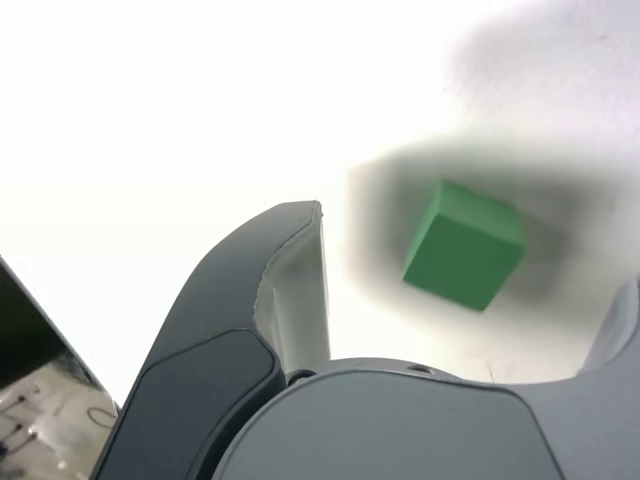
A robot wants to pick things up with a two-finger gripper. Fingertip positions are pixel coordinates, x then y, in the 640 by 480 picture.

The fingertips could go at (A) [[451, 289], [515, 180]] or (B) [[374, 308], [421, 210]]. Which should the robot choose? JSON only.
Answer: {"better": "A", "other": "finger_hits_object"}

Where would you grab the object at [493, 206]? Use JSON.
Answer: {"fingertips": [[378, 201], [561, 251]]}

